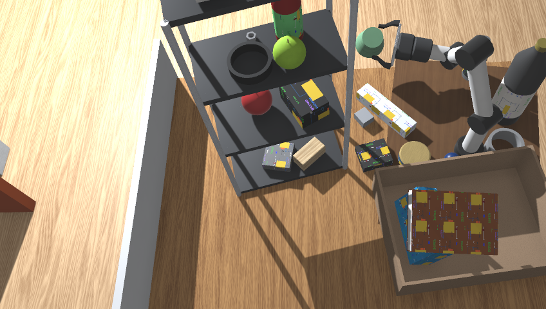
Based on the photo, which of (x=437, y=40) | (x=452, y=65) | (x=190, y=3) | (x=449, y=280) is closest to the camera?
(x=190, y=3)

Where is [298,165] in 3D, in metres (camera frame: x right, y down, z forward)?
(0.072, 0.030, 1.410)

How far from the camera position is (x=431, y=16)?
2.427 m

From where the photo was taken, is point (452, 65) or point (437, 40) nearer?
point (452, 65)

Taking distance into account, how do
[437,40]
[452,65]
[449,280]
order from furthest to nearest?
[437,40]
[452,65]
[449,280]

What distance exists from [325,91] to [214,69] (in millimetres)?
337

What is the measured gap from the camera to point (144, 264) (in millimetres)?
1278

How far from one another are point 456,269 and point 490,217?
0.170 meters

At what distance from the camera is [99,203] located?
2159 mm

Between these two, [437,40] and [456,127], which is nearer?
[456,127]

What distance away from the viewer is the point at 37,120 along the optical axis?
7.859 ft

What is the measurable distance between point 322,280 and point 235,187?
338 millimetres

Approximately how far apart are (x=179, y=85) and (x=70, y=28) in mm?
1367

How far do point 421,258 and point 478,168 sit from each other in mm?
316

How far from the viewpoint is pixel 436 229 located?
1158mm

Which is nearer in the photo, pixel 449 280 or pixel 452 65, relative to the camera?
pixel 449 280

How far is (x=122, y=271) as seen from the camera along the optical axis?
115.7 cm

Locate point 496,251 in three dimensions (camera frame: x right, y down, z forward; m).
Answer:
(0.524, 0.228, 1.168)

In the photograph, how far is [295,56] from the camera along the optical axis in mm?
953

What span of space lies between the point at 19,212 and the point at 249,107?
1495 mm

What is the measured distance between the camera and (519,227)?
1283mm

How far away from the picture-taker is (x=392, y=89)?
1.515 m

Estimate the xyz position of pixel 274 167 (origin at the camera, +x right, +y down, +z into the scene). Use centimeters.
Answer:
(0.5, 3.7, 140.3)
